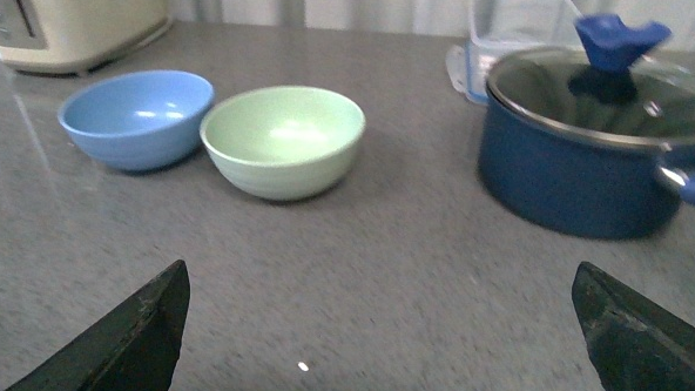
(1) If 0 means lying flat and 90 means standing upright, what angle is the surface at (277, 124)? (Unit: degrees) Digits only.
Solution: 61
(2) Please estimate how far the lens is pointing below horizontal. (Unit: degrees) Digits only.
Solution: 37
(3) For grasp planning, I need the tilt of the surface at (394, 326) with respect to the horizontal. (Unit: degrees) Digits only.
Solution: 0
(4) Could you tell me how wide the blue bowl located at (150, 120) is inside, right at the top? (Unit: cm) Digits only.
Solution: 12.6
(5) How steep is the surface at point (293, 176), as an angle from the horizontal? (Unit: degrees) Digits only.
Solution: 74
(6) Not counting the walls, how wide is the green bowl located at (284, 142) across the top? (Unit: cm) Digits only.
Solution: 12.2
